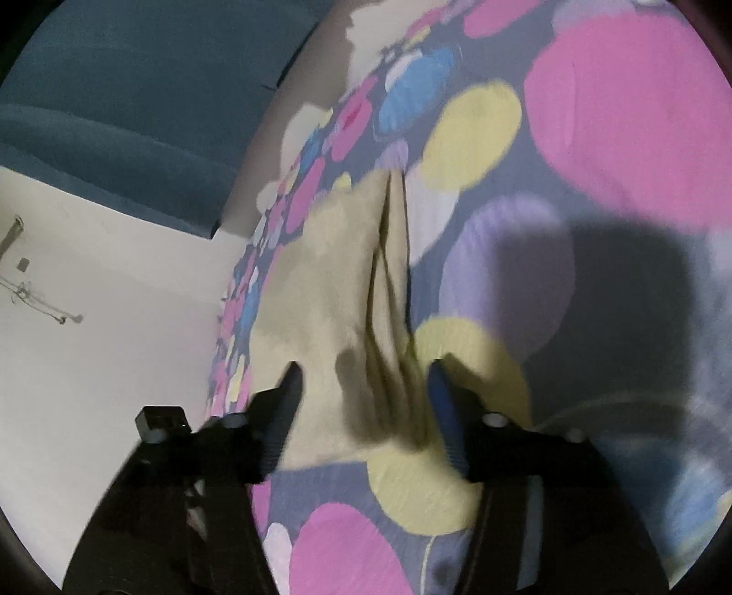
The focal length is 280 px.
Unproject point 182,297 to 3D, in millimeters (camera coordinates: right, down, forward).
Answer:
(-941, 17, 1237)

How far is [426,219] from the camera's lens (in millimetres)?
184

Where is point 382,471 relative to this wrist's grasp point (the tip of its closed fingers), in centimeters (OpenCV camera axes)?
(0.8, 5.8, 0.1)

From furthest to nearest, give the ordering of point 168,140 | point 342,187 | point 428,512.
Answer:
point 168,140
point 342,187
point 428,512

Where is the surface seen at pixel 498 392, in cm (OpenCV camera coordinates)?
(5.5, 4.1, 10.4)

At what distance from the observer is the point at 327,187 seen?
40.5cm

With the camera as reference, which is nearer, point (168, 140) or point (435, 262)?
point (435, 262)

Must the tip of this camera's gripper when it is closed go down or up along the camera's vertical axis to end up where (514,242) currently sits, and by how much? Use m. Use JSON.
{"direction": "up", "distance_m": 0.060}

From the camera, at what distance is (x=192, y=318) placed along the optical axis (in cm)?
122.5

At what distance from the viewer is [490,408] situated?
0.343ft

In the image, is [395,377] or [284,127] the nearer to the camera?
[395,377]

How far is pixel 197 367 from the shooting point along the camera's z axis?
114.0 cm

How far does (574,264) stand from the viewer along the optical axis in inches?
3.38

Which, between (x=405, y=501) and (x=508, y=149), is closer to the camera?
(x=405, y=501)

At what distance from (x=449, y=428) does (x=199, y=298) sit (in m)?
1.474

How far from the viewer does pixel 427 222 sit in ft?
0.597

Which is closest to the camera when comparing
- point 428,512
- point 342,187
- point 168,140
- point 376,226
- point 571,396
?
point 571,396

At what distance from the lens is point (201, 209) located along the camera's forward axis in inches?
28.43

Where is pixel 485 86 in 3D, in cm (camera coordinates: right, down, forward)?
(9.1, -15.8, 15.7)

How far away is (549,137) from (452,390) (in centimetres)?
12.8

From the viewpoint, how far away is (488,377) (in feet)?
0.361

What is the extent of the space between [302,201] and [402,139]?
29.7 cm

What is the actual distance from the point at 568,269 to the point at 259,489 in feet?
1.189

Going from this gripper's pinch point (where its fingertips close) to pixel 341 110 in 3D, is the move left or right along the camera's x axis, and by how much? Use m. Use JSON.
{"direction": "left", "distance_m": 0.055}

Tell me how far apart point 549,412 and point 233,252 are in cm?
117.0

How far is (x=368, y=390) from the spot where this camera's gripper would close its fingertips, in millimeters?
16

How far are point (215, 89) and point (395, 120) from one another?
53.7 centimetres
